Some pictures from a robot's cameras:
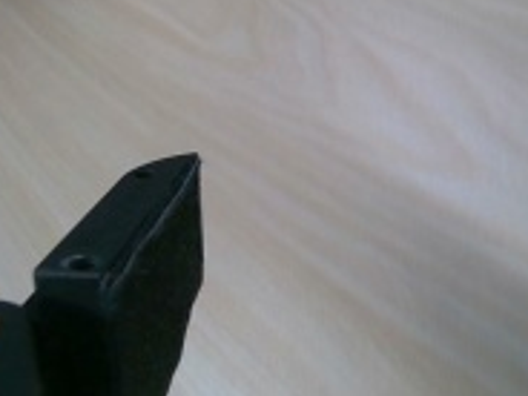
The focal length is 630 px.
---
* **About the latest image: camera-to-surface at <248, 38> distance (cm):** 24.6
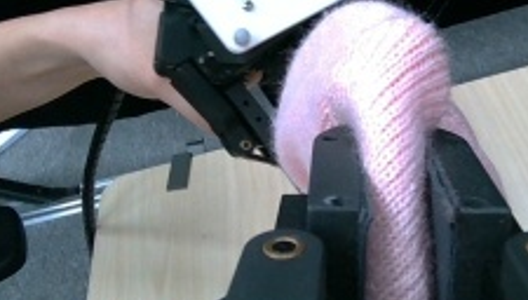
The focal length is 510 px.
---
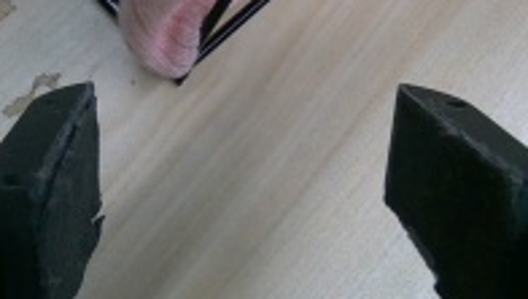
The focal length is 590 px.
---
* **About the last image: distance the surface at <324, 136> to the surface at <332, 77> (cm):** 1.8
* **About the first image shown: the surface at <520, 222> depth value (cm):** 16.8
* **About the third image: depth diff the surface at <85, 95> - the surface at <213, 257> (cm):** -6.2
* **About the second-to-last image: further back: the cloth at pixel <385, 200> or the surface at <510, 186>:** surface at <510, 186>
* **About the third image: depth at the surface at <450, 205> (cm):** 9.1
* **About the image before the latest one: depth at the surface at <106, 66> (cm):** 30.3
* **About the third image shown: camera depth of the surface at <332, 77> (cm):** 17.6
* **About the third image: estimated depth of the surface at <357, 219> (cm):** 16.9
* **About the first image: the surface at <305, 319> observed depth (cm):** 18.5
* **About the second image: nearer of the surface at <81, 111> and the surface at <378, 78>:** surface at <378, 78>
